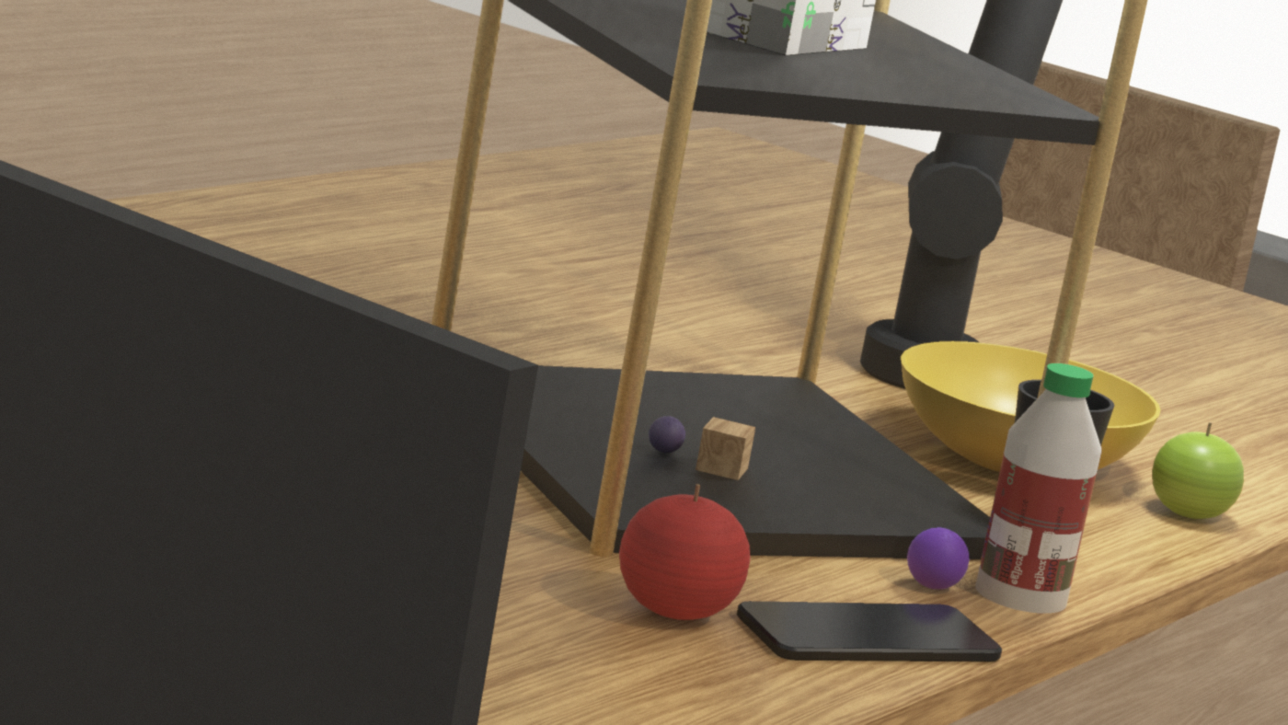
[INFO] the ball at column 937, row 558 compared to the point at column 439, row 707, nearer: The point at column 439, row 707.
[INFO] closest between the cube at column 725, row 448 and the point at column 755, row 122: The cube at column 725, row 448.
[INFO] distance between the phone at column 868, row 631 and the cube at column 725, row 448: 0.8 ft.
[INFO] the bottle at column 1042, row 498 depth (from camera): 6.3 ft.
[INFO] larger camera distance the phone at column 868, row 631 or the point at column 1042, row 82: The point at column 1042, row 82.
[INFO] the point at column 127, row 68 depth: 21.4 ft.
[INFO] the point at column 441, row 135 depth value: 21.1 ft.
[INFO] the point at column 848, row 524 depth estimate: 6.5 ft.
